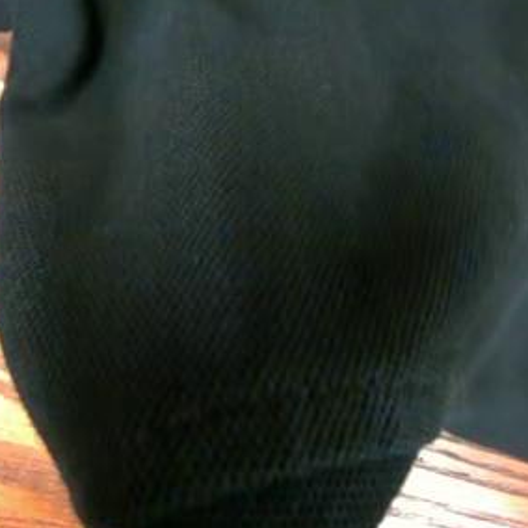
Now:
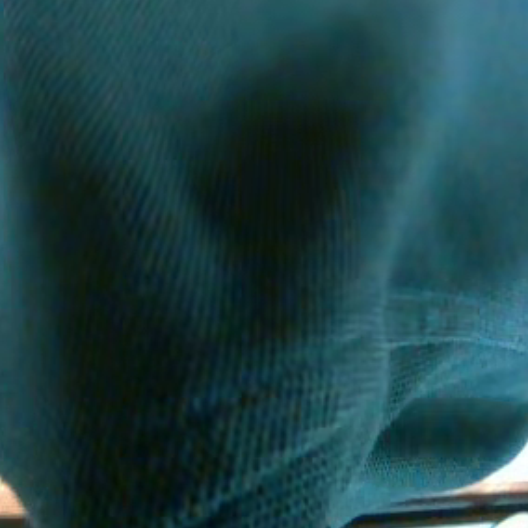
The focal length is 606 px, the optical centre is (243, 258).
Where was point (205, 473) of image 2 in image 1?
on the gripper
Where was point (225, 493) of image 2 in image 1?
on the gripper
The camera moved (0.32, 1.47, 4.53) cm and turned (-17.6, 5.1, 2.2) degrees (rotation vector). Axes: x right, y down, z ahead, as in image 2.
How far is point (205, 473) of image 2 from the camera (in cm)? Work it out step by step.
In image 1: it moves with the camera, so can't triangulate
Depth ≈ 7.8 cm
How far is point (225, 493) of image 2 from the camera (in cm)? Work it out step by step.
In image 1: it moves with the camera, so can't triangulate
Depth ≈ 7.5 cm
